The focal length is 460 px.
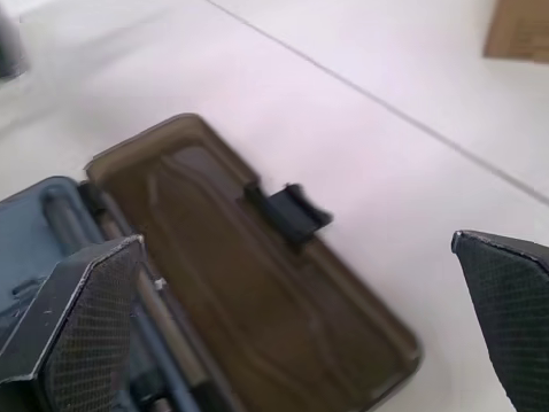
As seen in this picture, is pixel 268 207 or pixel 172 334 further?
pixel 268 207

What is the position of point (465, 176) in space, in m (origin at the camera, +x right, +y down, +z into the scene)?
(0.109, -0.017, 0.271)

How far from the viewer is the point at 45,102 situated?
1.082 feet

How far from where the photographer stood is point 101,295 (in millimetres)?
73

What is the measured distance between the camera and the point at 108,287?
77 millimetres

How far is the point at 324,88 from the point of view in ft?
1.080

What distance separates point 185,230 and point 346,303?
0.092 m

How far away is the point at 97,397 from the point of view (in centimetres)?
6.9

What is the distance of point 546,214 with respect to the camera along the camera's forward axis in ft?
0.827

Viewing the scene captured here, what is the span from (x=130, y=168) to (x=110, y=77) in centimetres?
11.5

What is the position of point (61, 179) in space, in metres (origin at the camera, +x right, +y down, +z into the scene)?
(-0.122, -0.015, 0.252)

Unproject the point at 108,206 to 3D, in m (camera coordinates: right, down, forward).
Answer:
(-0.092, 0.000, 0.245)

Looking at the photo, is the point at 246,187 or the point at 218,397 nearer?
the point at 218,397

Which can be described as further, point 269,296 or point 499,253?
point 269,296

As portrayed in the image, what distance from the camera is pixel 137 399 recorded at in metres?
0.177

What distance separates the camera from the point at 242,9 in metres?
0.411

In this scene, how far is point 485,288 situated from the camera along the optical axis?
0.302 feet

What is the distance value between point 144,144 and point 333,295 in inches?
6.11

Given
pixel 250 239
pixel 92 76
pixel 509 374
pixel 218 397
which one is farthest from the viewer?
pixel 92 76

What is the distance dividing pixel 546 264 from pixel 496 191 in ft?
0.665

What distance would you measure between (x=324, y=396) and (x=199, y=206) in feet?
0.391

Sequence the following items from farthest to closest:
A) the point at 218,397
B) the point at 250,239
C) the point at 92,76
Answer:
the point at 92,76 > the point at 250,239 > the point at 218,397

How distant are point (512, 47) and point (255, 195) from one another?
211 millimetres
